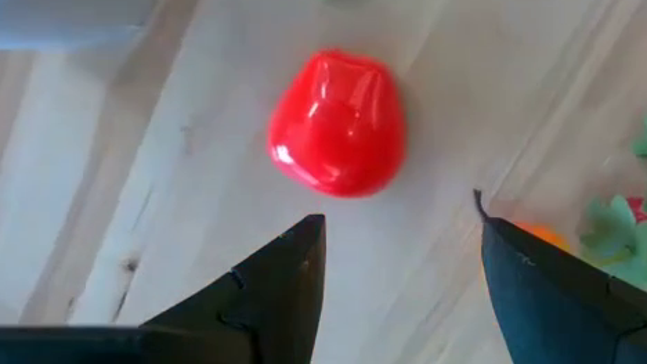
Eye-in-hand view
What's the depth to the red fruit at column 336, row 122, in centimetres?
That's 16.2 cm.

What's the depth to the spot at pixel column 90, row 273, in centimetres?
That's 23.1 cm.

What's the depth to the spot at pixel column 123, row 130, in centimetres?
That's 20.6 cm.

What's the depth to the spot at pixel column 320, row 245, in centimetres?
That's 9.5 cm.

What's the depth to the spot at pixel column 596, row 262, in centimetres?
That's 17.5 cm.

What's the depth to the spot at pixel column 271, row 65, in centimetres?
That's 18.5 cm.

